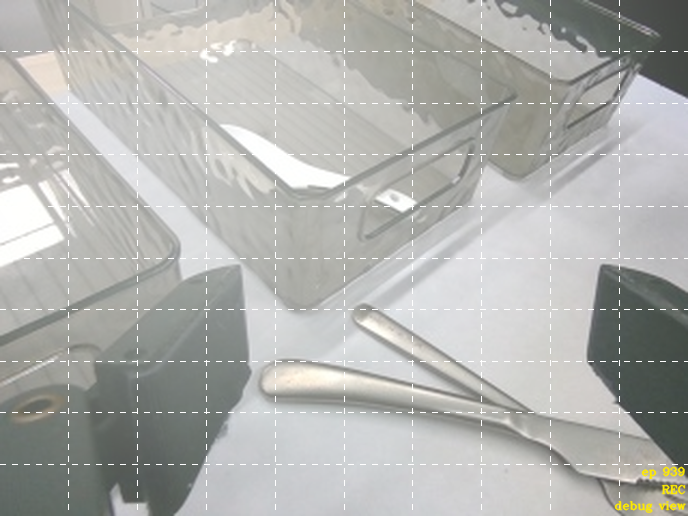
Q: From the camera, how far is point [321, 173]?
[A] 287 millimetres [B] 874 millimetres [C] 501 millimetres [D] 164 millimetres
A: A
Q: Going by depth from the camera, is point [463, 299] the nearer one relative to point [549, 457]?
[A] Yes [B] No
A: B
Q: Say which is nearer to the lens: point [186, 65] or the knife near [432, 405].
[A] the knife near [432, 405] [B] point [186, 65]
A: A
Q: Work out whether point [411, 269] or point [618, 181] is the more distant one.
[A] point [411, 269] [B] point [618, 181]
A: B
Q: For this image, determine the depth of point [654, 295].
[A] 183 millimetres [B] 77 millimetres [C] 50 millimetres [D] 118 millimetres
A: B
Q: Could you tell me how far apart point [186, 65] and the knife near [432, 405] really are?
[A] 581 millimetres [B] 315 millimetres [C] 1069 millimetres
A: B
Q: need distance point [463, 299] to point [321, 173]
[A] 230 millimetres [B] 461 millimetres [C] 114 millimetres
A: C
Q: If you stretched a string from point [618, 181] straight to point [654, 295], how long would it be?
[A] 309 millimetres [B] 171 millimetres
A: A
